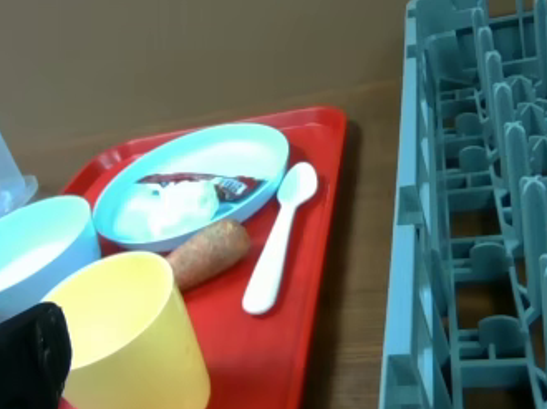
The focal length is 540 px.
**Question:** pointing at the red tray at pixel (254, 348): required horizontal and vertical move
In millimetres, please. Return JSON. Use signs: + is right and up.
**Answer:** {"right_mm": -43, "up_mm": -180}

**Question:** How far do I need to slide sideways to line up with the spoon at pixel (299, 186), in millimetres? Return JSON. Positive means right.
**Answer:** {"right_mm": -23}

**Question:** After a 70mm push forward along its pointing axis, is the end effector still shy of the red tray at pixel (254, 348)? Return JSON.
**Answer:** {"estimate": true}

